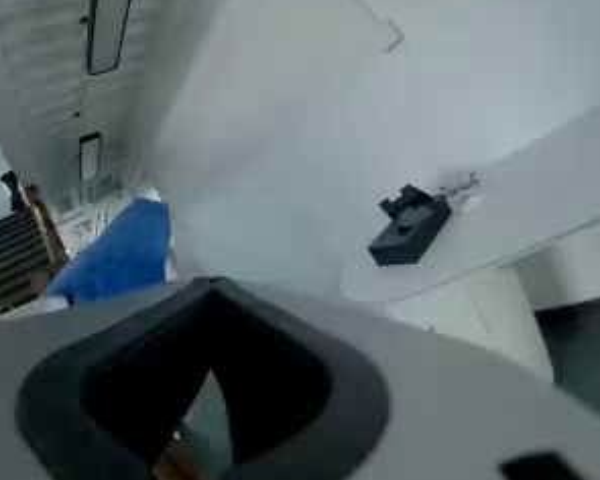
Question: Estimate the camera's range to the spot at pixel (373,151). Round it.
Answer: 128 centimetres

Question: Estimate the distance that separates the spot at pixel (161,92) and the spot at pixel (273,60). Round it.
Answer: 127 centimetres

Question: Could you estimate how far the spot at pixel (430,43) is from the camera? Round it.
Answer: 89 centimetres

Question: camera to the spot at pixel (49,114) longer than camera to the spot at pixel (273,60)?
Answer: Yes

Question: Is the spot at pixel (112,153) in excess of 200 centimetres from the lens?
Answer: Yes

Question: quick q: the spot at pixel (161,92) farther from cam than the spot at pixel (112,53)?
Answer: Yes

